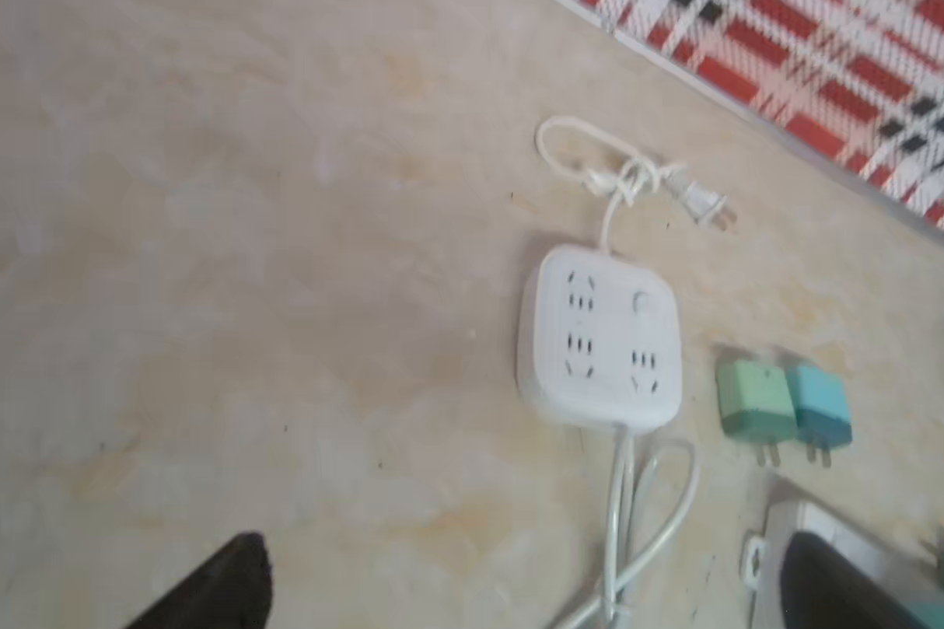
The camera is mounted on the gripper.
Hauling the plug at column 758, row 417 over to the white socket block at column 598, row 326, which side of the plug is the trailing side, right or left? right
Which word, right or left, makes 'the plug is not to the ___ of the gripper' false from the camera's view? right
